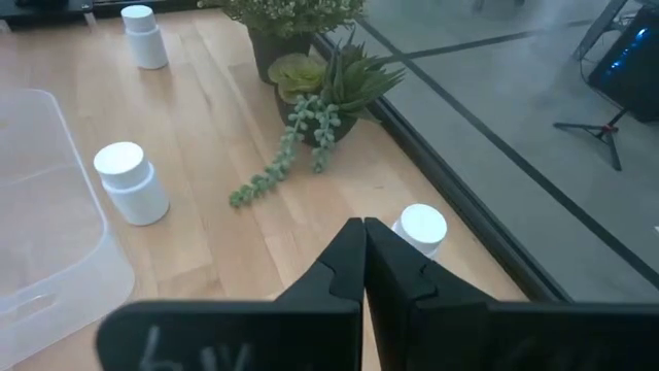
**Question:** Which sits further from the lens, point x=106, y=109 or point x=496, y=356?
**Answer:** Point x=106, y=109

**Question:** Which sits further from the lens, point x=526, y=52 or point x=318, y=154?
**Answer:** Point x=526, y=52

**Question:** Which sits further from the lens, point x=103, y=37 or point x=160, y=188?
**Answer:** Point x=103, y=37

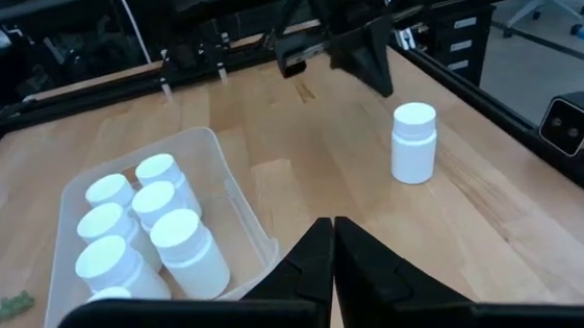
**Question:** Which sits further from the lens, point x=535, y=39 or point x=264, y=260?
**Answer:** Point x=535, y=39

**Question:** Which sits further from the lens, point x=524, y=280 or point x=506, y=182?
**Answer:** Point x=506, y=182

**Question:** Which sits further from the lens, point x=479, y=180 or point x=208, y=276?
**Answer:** Point x=479, y=180

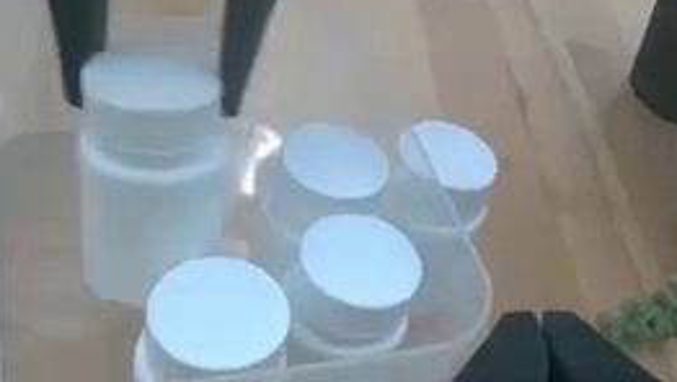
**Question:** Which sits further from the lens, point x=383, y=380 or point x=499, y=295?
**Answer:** Point x=499, y=295

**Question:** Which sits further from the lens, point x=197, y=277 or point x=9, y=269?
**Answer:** Point x=9, y=269

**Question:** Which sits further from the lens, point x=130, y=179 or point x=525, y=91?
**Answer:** Point x=525, y=91

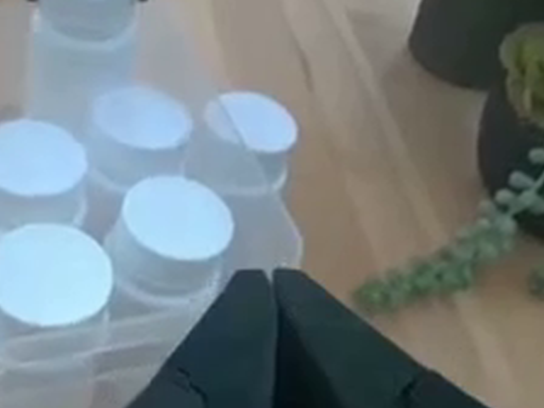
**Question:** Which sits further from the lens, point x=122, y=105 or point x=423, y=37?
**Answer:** Point x=423, y=37

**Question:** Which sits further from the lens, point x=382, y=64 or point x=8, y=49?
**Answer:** Point x=382, y=64

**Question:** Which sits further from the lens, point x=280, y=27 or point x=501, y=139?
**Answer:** Point x=280, y=27

